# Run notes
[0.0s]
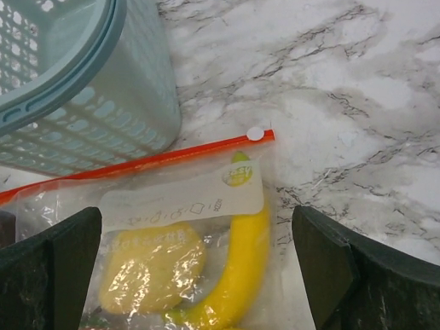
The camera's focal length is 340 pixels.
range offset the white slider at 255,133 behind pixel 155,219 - 0.062 meters
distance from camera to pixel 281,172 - 0.306 meters
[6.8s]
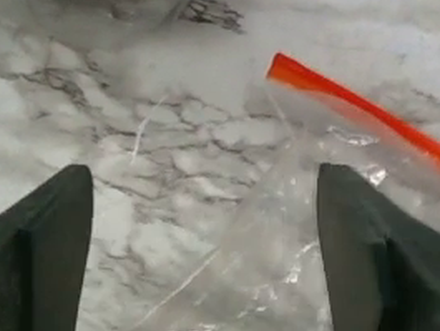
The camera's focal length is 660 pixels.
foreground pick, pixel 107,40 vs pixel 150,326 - pixel 150,326
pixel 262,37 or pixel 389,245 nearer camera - pixel 389,245
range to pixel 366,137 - 0.304 meters
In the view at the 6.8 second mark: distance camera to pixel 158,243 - 0.312 meters
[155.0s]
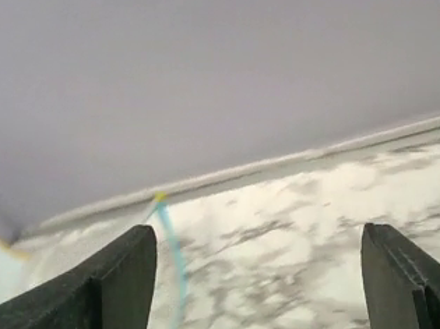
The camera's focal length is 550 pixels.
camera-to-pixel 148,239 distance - 0.143 meters
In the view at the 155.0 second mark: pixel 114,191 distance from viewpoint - 0.870 meters
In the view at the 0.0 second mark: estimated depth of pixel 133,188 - 0.301 meters
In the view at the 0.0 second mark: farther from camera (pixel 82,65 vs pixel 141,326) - pixel 141,326
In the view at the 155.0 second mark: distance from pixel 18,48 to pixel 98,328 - 0.608 meters
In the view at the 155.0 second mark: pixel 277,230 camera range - 0.612 meters
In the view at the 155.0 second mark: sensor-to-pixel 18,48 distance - 0.651 meters
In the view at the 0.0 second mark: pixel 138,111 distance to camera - 0.256 meters
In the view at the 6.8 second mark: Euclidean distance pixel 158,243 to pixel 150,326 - 0.037 meters
